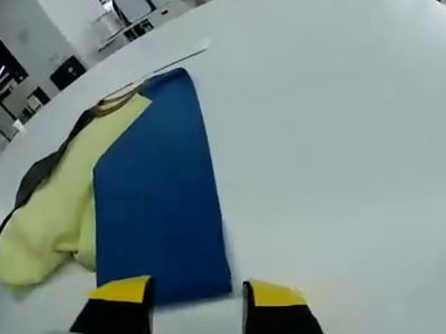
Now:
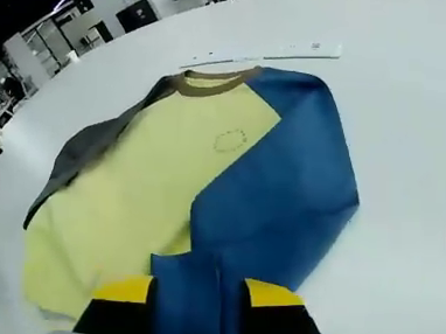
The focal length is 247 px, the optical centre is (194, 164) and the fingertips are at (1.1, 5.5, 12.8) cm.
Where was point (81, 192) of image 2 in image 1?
[36, 204]
